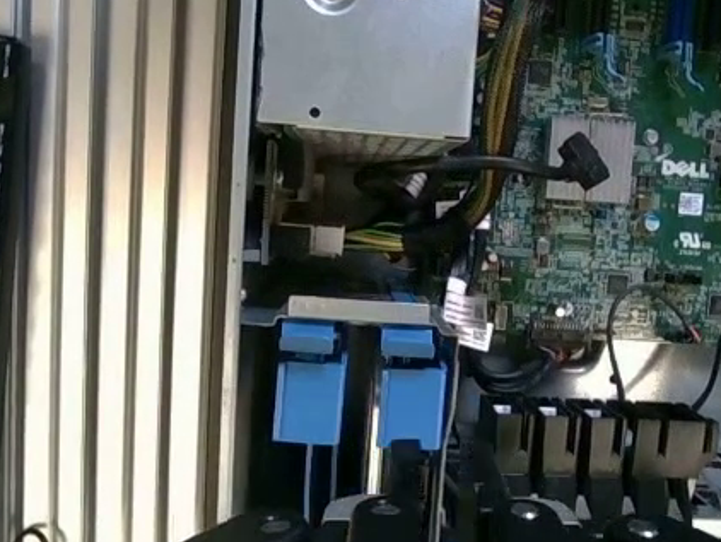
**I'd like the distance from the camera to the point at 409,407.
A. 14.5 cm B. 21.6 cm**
B. 21.6 cm

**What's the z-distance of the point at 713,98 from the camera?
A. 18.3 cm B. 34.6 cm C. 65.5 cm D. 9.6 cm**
B. 34.6 cm

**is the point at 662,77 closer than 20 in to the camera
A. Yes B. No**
A. Yes

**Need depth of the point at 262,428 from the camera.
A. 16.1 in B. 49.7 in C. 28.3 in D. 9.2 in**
D. 9.2 in

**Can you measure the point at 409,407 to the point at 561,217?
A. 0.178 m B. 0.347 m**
A. 0.178 m

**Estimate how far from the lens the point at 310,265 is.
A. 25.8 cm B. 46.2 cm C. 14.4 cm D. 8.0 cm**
A. 25.8 cm

